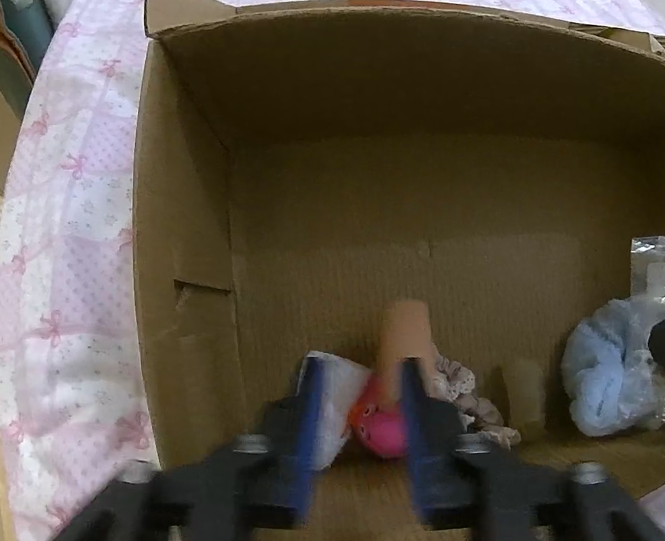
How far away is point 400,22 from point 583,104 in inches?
4.78

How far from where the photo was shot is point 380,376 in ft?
0.57

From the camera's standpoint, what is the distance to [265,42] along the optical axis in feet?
0.39

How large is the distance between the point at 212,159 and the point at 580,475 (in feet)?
0.61

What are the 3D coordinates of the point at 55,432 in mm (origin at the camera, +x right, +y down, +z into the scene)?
(-173, 99, 182)

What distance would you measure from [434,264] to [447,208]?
3.3 cm

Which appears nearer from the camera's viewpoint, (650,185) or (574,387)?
(574,387)

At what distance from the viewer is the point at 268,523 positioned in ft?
0.22

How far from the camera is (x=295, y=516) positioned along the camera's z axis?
0.07m

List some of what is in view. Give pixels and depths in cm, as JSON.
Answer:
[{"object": "pink quilt", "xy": [67, 227], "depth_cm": 23.7}, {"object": "open cardboard box", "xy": [188, 188], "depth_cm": 14.2}]

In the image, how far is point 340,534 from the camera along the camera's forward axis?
4.79 inches

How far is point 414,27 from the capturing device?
11.4cm

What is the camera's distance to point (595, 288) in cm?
20.5

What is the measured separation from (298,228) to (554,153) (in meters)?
0.17

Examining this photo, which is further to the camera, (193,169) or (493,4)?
(493,4)

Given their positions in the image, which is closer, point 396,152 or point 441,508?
point 441,508

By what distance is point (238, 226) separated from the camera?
207mm

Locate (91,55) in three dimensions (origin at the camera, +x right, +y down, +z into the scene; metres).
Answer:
(-0.252, -0.216, 0.303)
